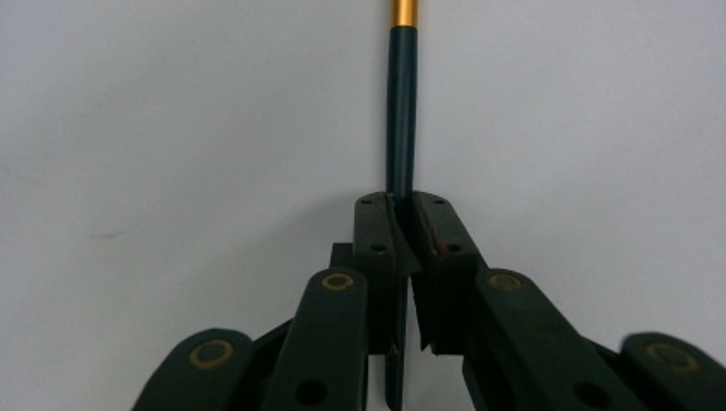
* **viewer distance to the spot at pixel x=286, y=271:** 110 mm
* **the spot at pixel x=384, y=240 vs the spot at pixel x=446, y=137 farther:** The spot at pixel x=446, y=137
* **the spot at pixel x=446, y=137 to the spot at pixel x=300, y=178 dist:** 44 mm
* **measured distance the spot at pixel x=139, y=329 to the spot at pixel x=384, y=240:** 84 mm
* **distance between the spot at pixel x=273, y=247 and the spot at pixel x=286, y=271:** 8 mm
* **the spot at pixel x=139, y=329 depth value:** 110 mm
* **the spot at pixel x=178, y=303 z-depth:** 110 mm
